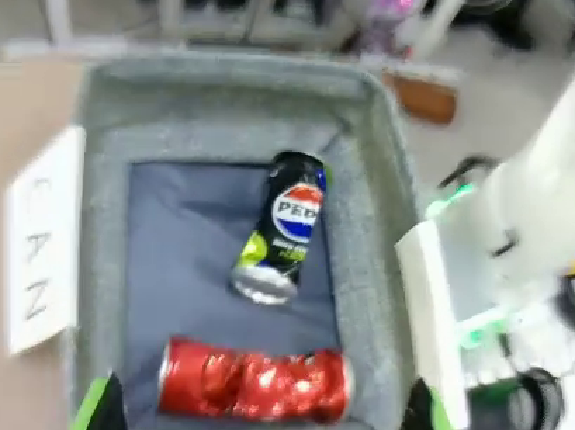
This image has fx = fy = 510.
**If this picture were rotated 90 degrees clockwise, which of the black can at (267, 270) or the red can at (207, 380) would be further left?**
the red can

**Which of the red can at (207, 380) or the black can at (267, 270) has the larger y coordinate if y increases upward in the image?**
the black can

